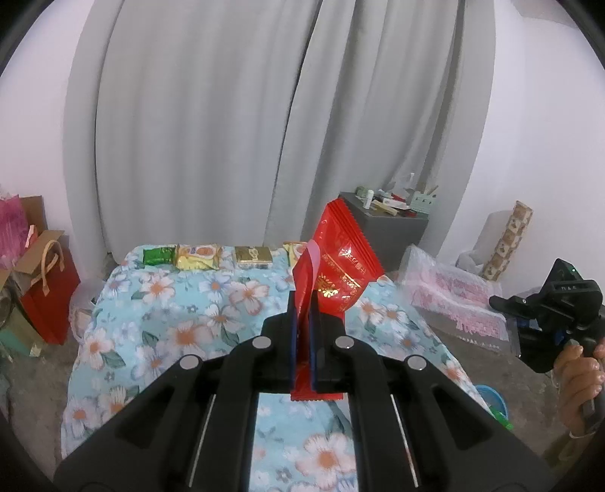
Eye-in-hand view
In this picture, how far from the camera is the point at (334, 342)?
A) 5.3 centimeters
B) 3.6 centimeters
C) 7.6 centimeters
C
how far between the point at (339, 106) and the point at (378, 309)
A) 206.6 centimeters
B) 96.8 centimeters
B
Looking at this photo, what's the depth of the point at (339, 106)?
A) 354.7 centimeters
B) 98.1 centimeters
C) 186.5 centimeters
B
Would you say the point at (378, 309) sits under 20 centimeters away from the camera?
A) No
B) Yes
A
